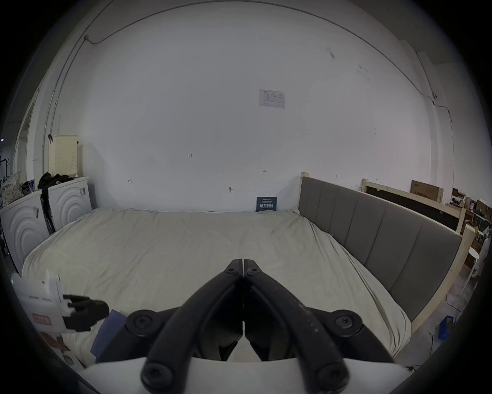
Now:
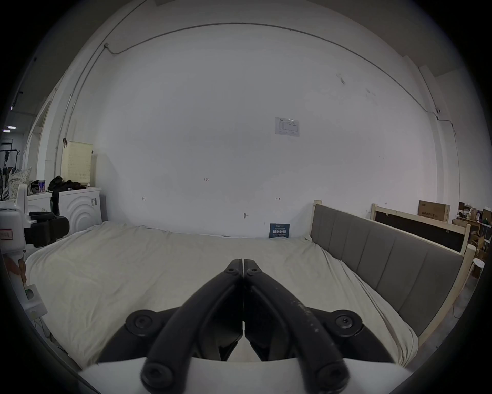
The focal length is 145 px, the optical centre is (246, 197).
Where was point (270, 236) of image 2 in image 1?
[258, 210]
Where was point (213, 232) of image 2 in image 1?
[200, 208]
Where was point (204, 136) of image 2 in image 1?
[186, 112]
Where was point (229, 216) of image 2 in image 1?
[215, 191]
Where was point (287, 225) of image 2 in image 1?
[275, 199]
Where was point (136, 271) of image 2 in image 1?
[122, 252]
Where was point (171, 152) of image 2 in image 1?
[154, 131]
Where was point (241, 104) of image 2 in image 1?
[223, 77]
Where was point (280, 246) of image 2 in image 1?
[266, 219]
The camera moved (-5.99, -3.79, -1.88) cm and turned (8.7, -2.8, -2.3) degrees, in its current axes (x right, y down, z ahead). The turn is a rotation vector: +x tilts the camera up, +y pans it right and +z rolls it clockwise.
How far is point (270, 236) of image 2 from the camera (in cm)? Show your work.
Match in image 1: (258, 210)
Lens distortion: small
Corrected for the turn = (258, 210) rotated by (-8.7, 2.8, 2.3) degrees = (265, 233)
Shift in x = 265 - 270 = -5 px, too small to triangulate
Depth by eye: about 123.9 cm
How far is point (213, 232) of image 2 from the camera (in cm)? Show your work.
Match in image 1: (200, 208)
Lens distortion: small
Corrected for the turn = (200, 208) rotated by (-8.7, 2.8, 2.3) degrees = (206, 228)
Shift in x = 206 - 213 = -7 px, too small to triangulate
Depth by eye: about 122.4 cm
